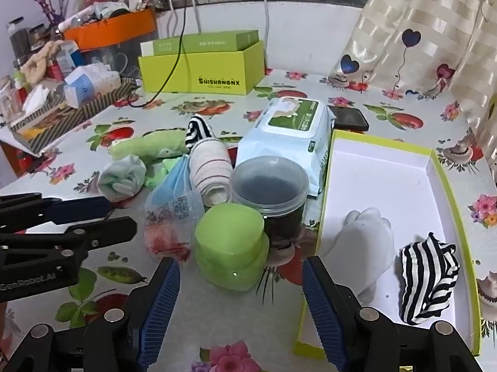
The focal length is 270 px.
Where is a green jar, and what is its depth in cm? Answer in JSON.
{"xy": [231, 245], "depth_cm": 18.2}
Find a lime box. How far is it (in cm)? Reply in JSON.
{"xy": [200, 71], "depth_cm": 52.6}
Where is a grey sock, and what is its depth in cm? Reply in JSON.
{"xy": [361, 240], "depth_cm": 19.2}
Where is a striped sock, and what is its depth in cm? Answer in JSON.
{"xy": [426, 280], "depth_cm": 16.2}
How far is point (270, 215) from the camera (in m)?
0.212
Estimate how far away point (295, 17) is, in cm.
53.3
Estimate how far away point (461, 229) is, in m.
0.198
